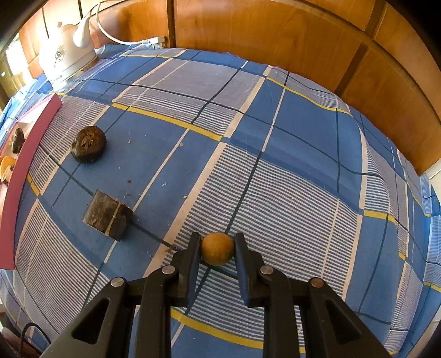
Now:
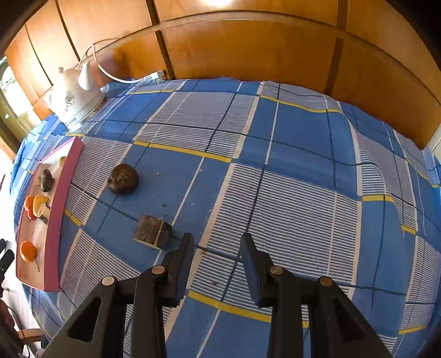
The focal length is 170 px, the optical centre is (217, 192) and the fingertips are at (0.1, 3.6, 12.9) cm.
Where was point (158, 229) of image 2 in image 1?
[113, 213]
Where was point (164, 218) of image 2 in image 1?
[125, 198]
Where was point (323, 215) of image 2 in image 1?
[321, 224]
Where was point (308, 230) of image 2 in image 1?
[302, 239]
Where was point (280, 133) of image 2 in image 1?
[283, 120]
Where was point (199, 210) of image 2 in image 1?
[171, 194]
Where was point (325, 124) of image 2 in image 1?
[333, 123]
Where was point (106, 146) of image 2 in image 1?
[82, 106]
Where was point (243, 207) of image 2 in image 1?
[227, 200]
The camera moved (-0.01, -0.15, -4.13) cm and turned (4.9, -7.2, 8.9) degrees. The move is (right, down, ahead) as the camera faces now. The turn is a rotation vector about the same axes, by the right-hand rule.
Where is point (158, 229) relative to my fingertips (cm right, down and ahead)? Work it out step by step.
In image 1: (113, 213)
Lens distortion: too large to triangulate
Estimated depth ≈ 14.4 cm
Right of the camera ≈ -5.3 cm
Down from the camera ≈ 3.3 cm
Offset = (right, down, depth) - fingertips = (-5.3, 3.3, 14.4) - (0.1, 3.6, 12.9) = (-5.4, -0.3, 1.5) cm
Is that point where the fingertips would close? no
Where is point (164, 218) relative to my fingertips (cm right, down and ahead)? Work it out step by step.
In image 1: (125, 198)
Lens distortion: too large to triangulate
Estimated depth ≈ 18.0 cm
Right of the camera ≈ -5.9 cm
Down from the camera ≈ 2.9 cm
Offset = (right, down, depth) - fingertips = (-5.9, 2.9, 18.0) - (0.1, 3.6, 12.9) = (-6.0, -0.7, 5.1) cm
Is that point where the fingertips would close? no
